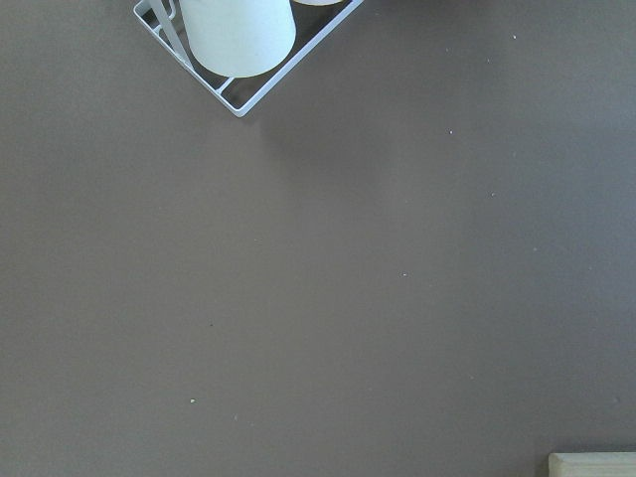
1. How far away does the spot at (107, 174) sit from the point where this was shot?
39.7 cm
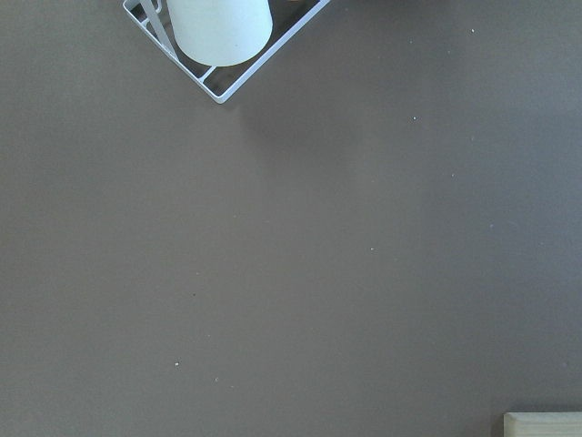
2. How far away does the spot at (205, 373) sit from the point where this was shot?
37.8 cm
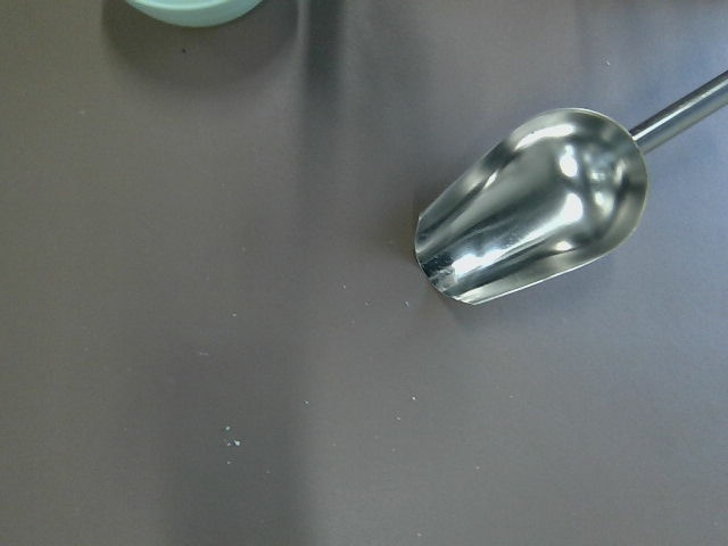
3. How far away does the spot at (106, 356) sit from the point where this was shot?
34.1 cm
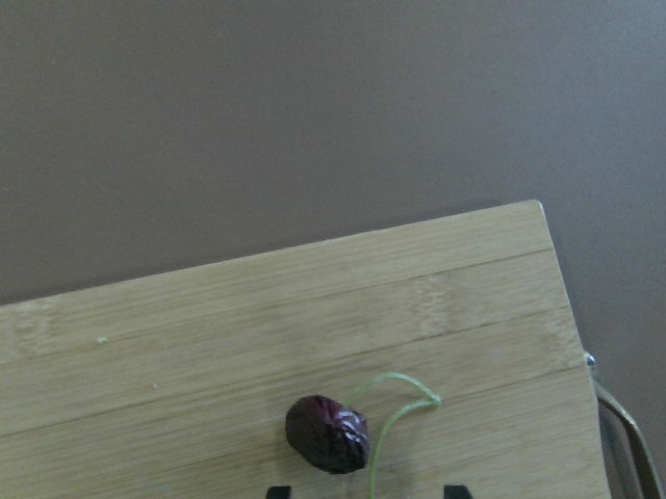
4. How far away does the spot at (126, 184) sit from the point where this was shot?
19.2 cm
